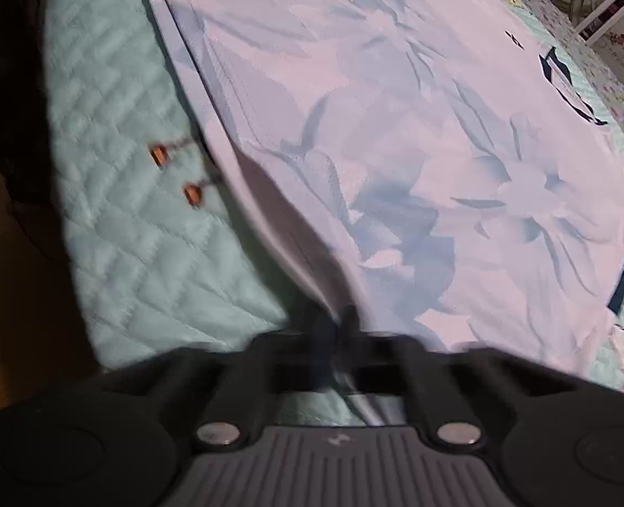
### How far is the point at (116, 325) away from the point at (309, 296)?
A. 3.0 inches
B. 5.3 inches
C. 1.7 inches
A

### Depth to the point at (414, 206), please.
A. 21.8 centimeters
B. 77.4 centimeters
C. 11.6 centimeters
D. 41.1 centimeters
A

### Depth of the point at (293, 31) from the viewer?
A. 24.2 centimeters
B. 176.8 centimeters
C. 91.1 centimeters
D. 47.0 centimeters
A

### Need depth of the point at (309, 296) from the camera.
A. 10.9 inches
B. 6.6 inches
B

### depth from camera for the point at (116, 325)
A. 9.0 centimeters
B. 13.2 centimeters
B

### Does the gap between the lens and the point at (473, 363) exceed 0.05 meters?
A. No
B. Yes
B

